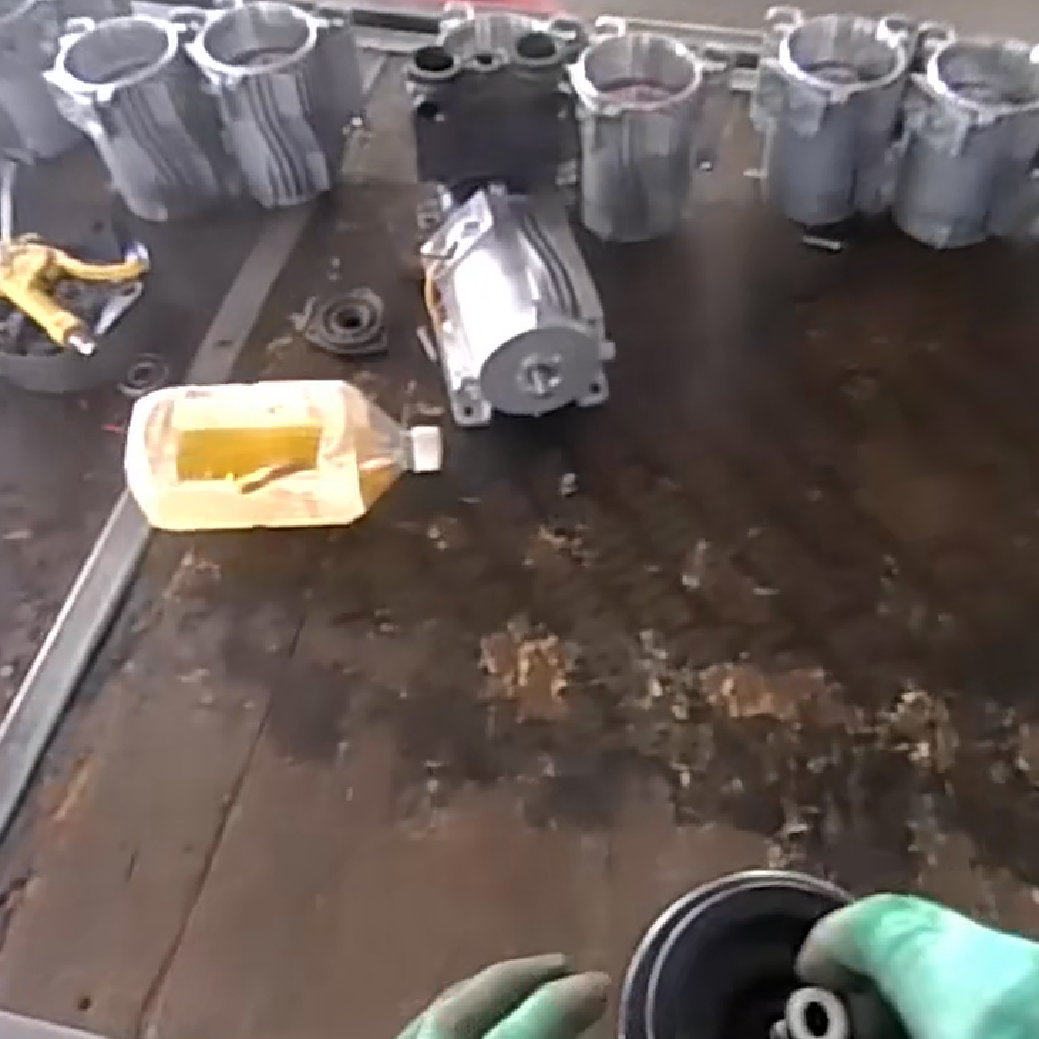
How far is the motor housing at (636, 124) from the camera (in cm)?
89.4
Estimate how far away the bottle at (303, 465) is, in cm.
75.8
